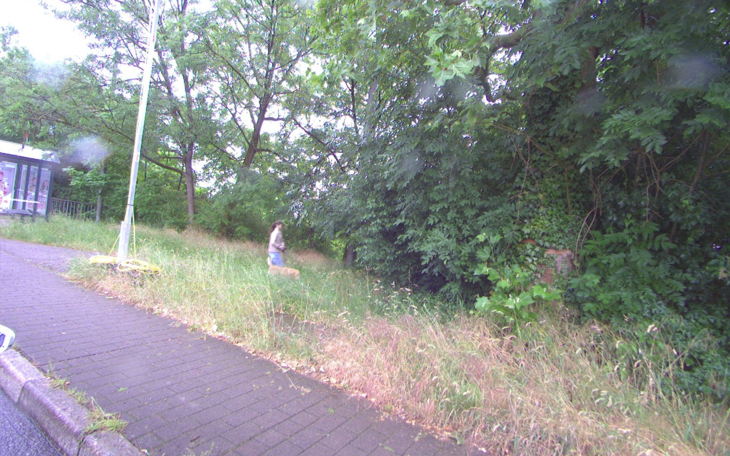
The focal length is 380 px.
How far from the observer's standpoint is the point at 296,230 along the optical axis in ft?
51.1

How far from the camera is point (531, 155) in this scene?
4411mm

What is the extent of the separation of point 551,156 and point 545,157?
332 millimetres

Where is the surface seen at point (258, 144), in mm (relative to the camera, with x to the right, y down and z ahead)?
(-4610, -3838, 16029)

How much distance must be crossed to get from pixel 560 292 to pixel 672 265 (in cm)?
113

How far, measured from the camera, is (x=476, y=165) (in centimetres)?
445

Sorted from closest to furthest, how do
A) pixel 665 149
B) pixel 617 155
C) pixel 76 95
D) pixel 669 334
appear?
pixel 665 149
pixel 617 155
pixel 669 334
pixel 76 95

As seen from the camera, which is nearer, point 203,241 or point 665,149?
point 665,149

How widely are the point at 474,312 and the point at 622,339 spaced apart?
4.97 ft

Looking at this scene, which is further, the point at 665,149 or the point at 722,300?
the point at 722,300

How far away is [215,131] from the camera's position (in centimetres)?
1475

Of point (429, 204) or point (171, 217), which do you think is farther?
point (171, 217)

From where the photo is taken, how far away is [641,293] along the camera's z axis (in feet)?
12.1

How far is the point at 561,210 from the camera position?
13.6 ft

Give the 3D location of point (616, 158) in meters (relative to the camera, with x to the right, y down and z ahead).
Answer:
(2.02, -0.63, 3.05)

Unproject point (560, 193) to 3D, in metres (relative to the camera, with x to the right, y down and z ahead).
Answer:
(2.14, -0.47, 4.13)

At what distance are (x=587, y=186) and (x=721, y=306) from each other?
5.17 ft

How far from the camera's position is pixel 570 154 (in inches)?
145

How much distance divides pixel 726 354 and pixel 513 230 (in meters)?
2.07

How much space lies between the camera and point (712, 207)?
3243 mm

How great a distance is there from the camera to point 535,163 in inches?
168

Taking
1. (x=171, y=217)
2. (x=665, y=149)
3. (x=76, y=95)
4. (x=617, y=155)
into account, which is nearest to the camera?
(x=665, y=149)

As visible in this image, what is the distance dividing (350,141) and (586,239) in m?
3.04
